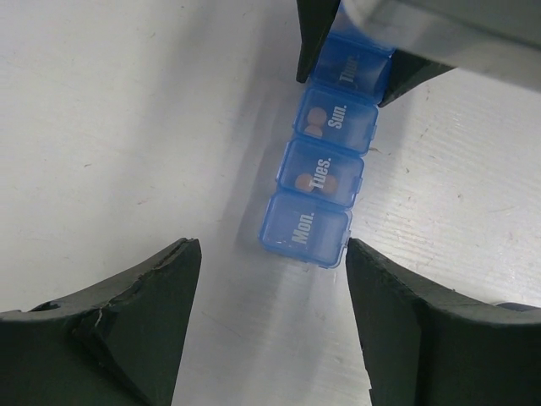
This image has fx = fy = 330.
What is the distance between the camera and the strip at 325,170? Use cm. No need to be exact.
16 cm.
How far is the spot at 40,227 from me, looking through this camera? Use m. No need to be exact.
0.17 m.
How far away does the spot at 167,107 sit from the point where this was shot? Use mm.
181 mm.
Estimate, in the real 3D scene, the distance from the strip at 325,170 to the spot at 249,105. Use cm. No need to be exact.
6 cm.
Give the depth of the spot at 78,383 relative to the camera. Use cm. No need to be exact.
6 cm.
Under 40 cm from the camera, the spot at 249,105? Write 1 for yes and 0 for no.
1
